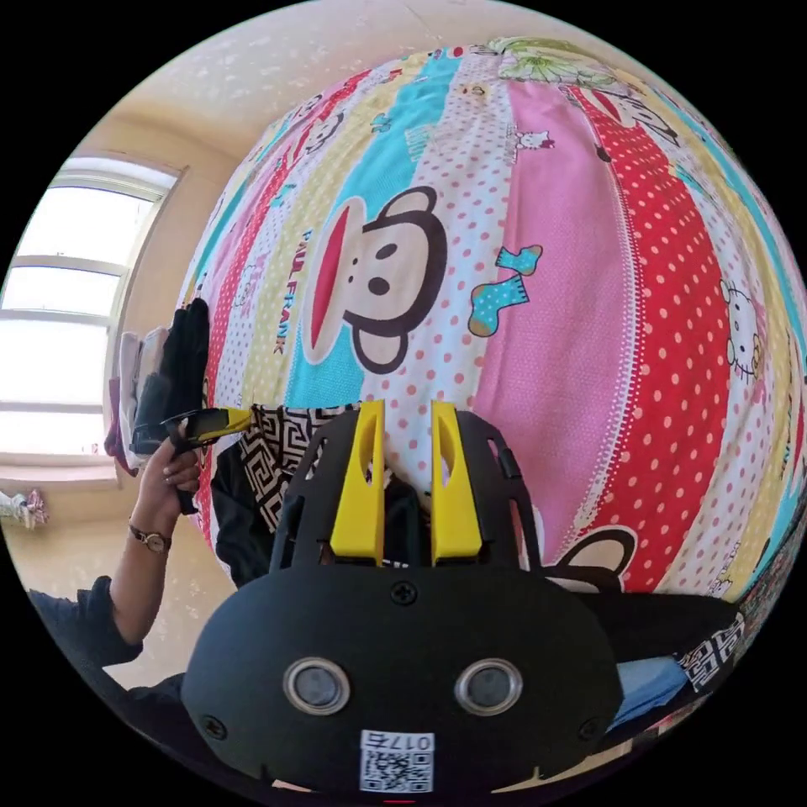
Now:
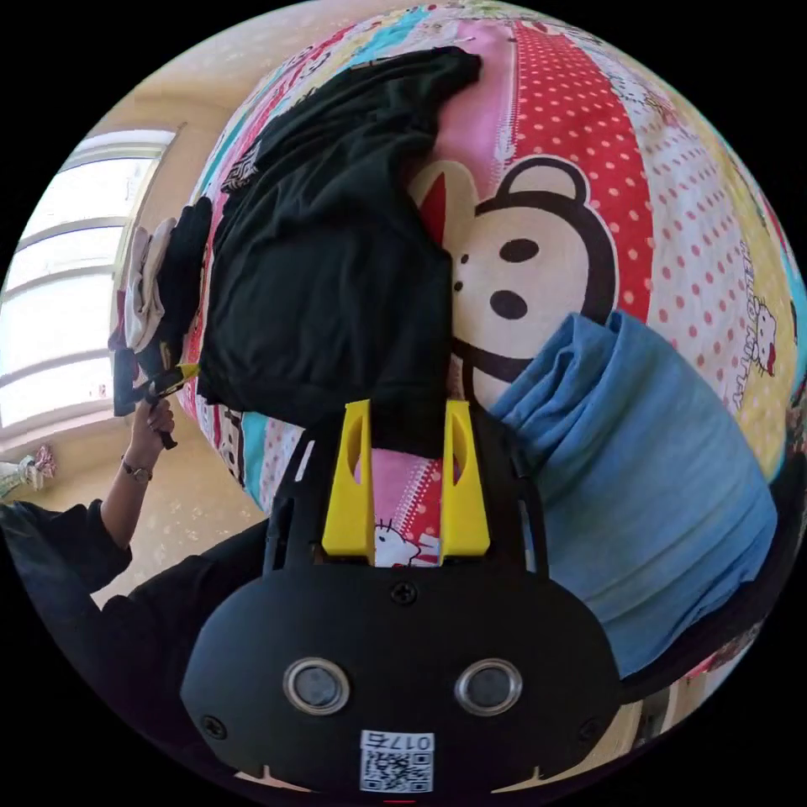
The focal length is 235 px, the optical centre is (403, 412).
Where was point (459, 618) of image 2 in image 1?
on the gripper
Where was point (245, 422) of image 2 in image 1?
hidden
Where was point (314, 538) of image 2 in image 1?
on the gripper
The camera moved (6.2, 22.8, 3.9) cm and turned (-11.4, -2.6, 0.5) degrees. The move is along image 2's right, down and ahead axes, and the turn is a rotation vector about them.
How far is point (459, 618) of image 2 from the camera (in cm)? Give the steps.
Match in image 1: it moves with the camera, so can't triangulate
Estimated depth ≈ 3.9 cm
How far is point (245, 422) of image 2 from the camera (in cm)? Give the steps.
Match in image 1: hidden, so can't triangulate
Estimated depth ≈ 28.9 cm
